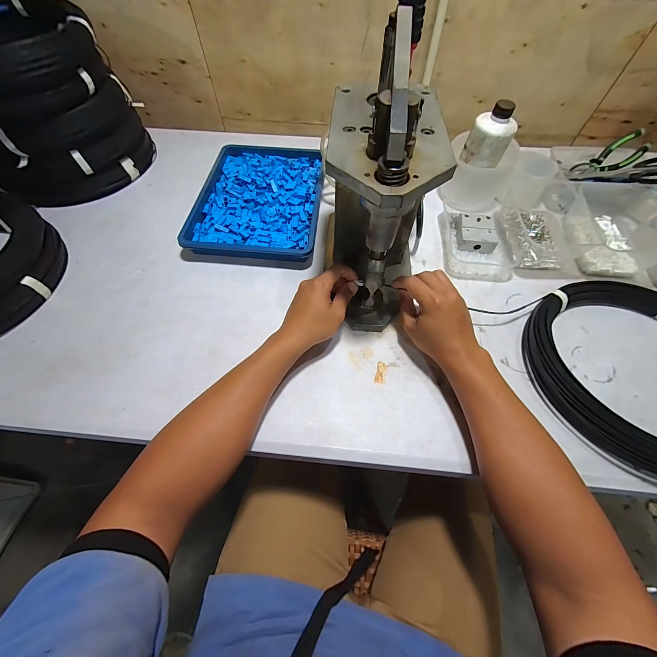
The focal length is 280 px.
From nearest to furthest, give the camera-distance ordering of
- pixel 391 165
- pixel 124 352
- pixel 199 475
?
1. pixel 391 165
2. pixel 199 475
3. pixel 124 352

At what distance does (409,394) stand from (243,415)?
220 mm

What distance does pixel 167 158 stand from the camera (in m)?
0.647

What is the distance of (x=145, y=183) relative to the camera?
61.6cm

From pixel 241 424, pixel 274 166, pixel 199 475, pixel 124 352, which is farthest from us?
pixel 274 166

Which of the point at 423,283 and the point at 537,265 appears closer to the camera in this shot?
the point at 423,283

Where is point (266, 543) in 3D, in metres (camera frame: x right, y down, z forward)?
(-0.091, 0.317, 0.410)

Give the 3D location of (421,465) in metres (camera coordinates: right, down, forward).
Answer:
(0.114, 0.168, 0.343)

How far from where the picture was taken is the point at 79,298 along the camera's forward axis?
1.503 ft

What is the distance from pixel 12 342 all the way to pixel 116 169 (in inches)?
15.29

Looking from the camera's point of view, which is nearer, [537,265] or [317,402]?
[317,402]

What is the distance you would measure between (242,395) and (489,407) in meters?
0.286

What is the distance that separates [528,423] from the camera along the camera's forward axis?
12.24 inches

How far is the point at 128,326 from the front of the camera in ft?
1.425

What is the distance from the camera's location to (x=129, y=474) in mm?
281

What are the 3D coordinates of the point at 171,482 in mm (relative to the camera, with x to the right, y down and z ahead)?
(-152, 149, 270)

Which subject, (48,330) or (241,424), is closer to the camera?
(241,424)

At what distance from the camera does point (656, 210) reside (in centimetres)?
49.5

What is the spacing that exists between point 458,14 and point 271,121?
1.605 feet

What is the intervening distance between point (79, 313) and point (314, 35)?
765 millimetres

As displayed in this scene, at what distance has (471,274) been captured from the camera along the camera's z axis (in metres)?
0.502

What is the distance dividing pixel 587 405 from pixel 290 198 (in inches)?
22.72

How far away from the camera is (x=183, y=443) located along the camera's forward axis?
29.1 centimetres
